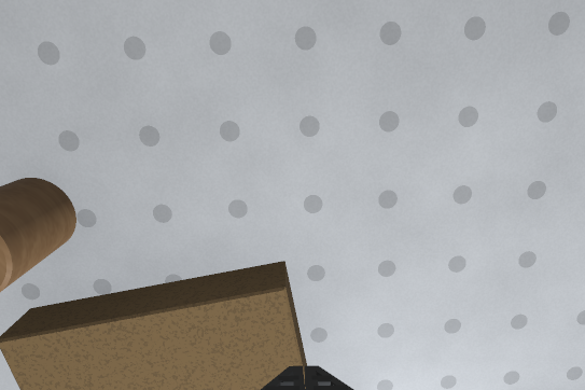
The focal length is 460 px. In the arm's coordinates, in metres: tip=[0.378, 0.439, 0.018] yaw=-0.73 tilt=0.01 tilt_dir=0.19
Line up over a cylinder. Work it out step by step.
Cylinder: at (8, 235)
Spot straight below the gripper: (298, 299)
Gap right in the image ≈ -0.078 m
Gap up in the image ≈ 0.039 m
Image right, in the arm's axes = (cos(yaw), sin(yaw)) = (cos(-0.73), sin(-0.73)) = (0.745, -0.667)
Image up, in the arm's axes = (-sin(yaw), cos(yaw)) = (0.667, 0.745)
Move = gap right × image right + gap up × image up = -0.078 × (0.745, -0.667) + 0.039 × (0.667, 0.745) = (-0.032, 0.081) m
Goal = tip + move = (0.378, 0.439) + (-0.032, 0.081) = (0.346, 0.520) m
Distance to move = √((-0.032)² + 0.081²) = 0.087 m
Lined up to begin with (within 0.02 m)? 0.087 ≥ 0.02, so no
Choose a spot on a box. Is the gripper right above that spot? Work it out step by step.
Box: at (151, 362)
Spot straight below the gripper: (298, 299)
Gap right in the image ≈ -0.050 m
Gap up in the image ≈ -0.011 m
Image right, in the arm's axes = (cos(yaw), sin(yaw)) = (cos(-0.73), sin(-0.73)) = (0.745, -0.667)
Image up, in the arm's axes = (-sin(yaw), cos(yaw)) = (0.667, 0.745)
Move = gap right × image right + gap up × image up = -0.050 × (0.745, -0.667) + (-0.011) × (0.667, 0.745) = (-0.045, 0.025) m
Goal = tip + move = (0.378, 0.439) + (-0.045, 0.025) = (0.333, 0.464) m
Distance to move = √((-0.045)² + 0.025²) = 0.051 m
Lined up (within 0.02 m)? 0.051 ≥ 0.02, so no
